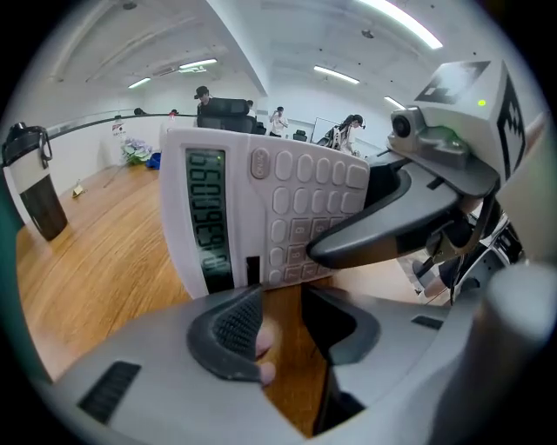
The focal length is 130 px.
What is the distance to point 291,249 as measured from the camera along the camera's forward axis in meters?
0.111

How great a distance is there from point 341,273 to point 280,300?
82mm

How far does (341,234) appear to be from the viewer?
9.4 cm

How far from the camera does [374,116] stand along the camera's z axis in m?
3.194

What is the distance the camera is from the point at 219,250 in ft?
0.299

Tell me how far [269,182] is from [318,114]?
191.83 inches

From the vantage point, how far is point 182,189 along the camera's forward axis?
6.8 cm

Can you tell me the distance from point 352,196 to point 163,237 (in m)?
0.218

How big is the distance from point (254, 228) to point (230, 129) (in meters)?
1.229

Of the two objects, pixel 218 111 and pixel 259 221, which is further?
pixel 218 111

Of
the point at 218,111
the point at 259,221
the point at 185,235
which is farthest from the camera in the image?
the point at 218,111

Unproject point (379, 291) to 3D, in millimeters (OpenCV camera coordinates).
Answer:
(119, 83, 124)

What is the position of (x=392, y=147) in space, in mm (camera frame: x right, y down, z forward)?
(122, -80, 102)

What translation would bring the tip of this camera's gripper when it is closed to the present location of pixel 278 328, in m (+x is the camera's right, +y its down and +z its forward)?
(-0.009, 0.031, -0.022)

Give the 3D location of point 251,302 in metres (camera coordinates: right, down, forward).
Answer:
(-0.017, 0.052, 0.075)

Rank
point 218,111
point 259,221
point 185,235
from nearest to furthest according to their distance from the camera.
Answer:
point 185,235
point 259,221
point 218,111

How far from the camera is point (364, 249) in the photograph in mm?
81

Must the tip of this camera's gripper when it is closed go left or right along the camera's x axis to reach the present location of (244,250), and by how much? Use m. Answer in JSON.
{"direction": "left", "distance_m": 0.035}

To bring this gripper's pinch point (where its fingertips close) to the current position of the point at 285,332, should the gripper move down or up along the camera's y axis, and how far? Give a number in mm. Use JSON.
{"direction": "down", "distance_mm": 33}

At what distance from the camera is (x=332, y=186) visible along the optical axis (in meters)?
0.106

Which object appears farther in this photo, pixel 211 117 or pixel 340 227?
pixel 211 117

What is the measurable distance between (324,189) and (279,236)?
0.054m

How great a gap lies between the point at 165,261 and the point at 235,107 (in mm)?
1267

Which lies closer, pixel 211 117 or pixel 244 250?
pixel 244 250

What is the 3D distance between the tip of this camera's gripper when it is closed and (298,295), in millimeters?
19

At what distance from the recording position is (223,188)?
0.084 metres

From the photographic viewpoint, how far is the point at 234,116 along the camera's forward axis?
0.901 m
